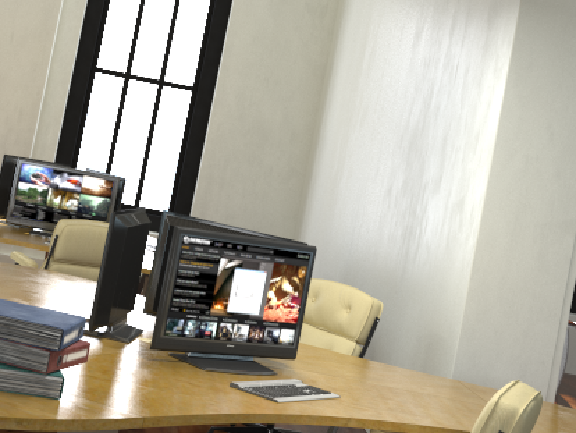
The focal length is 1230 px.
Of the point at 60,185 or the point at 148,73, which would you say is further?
the point at 148,73

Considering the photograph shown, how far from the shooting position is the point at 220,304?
5.22 metres

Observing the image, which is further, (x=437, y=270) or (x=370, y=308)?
(x=437, y=270)

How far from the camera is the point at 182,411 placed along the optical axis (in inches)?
166

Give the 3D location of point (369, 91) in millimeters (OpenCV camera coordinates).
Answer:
(710, -1106, 10874)

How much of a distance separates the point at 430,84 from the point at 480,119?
144cm

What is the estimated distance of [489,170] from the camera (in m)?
6.90

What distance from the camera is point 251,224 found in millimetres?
13712

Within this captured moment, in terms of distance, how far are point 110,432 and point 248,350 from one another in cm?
102

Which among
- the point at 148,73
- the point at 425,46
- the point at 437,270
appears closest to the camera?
the point at 437,270

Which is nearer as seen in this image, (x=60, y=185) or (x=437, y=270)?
(x=437, y=270)

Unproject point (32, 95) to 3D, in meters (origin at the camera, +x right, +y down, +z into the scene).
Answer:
(-2.75, -1.30, 13.09)

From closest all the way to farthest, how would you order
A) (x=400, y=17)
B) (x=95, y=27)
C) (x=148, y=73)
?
1. (x=400, y=17)
2. (x=95, y=27)
3. (x=148, y=73)

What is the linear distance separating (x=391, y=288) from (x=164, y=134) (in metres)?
13.1

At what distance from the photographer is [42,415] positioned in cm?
372

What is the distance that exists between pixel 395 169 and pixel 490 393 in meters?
3.33

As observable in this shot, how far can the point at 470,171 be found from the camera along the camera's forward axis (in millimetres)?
7251

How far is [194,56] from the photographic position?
21411 millimetres

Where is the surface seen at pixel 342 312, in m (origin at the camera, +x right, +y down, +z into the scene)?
(0.30, 0.53, 7.11)

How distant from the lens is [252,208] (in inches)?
540

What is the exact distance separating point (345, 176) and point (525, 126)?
4426 millimetres

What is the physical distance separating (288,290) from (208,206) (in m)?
8.23

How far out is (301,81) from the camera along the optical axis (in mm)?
13683
